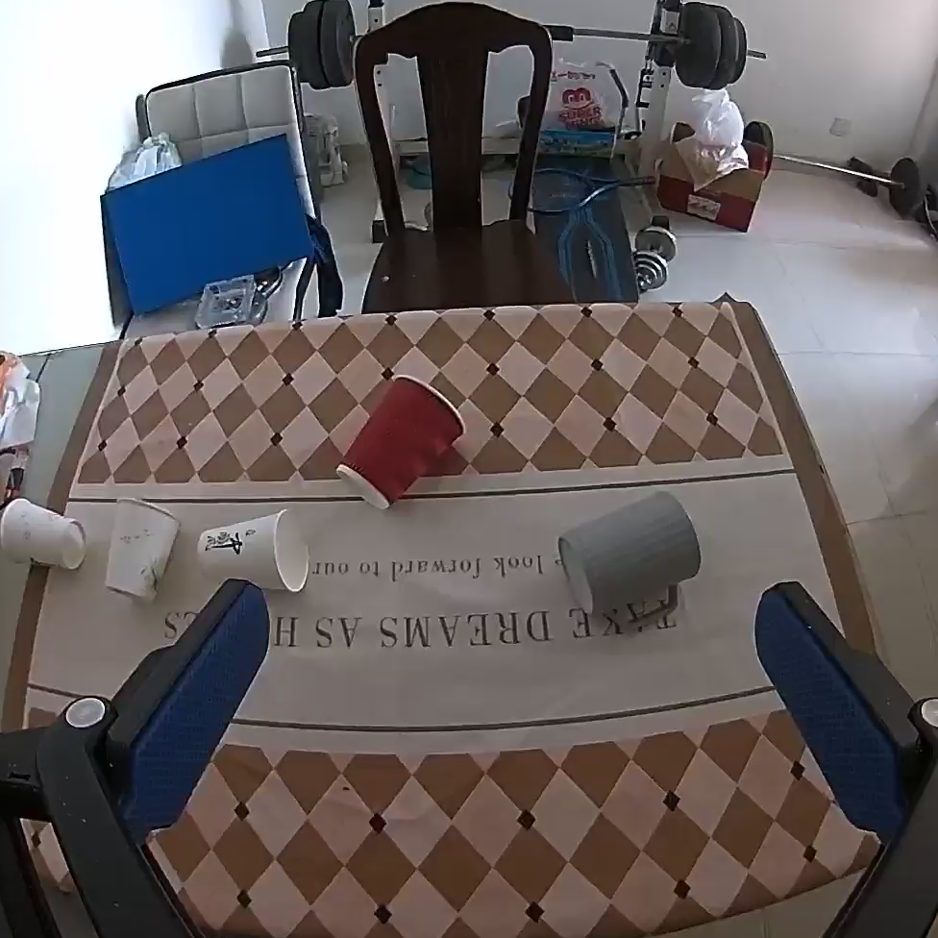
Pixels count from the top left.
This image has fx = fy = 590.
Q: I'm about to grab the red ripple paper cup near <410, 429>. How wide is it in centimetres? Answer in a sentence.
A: To grasp the red ripple paper cup near <410, 429>, the gripper must open about 7.9 cm.
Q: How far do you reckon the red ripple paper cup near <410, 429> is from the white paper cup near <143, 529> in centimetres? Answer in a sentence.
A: The estimated distance from the white paper cup near <143, 529> to the red ripple paper cup near <410, 429> is 28.6 cm.
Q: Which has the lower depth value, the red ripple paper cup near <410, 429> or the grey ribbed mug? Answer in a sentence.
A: Between the grey ribbed mug and the red ripple paper cup near <410, 429>, the nearer to the camera turns out to be the grey ribbed mug.
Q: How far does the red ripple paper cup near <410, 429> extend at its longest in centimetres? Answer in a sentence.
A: Along its longest axis, the red ripple paper cup near <410, 429> measures 12.4 cm.
